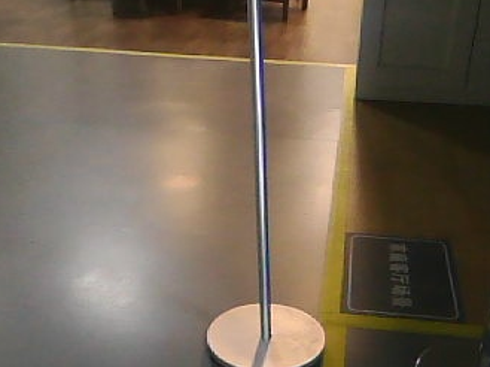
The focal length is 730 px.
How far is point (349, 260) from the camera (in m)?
2.052
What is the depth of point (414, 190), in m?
2.465
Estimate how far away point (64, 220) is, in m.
2.244
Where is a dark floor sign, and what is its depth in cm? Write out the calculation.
Pixel: (396, 276)
Edge pixels: (348, 273), (455, 281)
Size in pixels = √((455 - 348)² + (281 - 273)²) = 107 px
Physical size ≈ 28.2 cm
Distance from the camera = focal length × physical size / size in pixels = 730 × 28.2 / 107 = 192.4 cm
